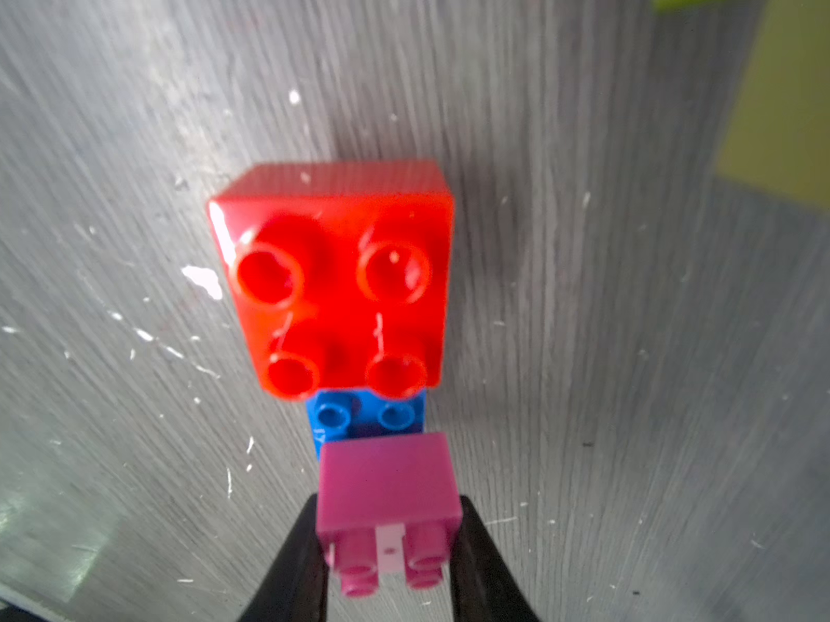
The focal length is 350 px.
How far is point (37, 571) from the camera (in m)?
0.182
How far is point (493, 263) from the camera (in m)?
0.091
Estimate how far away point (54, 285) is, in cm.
9.4
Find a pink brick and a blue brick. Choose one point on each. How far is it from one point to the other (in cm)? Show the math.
Pink brick: pixel (387, 478), depth ≈ 8.1 cm
Blue brick: pixel (345, 413), depth ≈ 8.3 cm
Gap across the image ≈ 1.7 cm
Depth gap = 8.3 − 8.1 = 0.2 cm
Straight-line distance = √(gap across the image² + depth gap²) = √(1.7² + 0.2²) = 1.7 cm
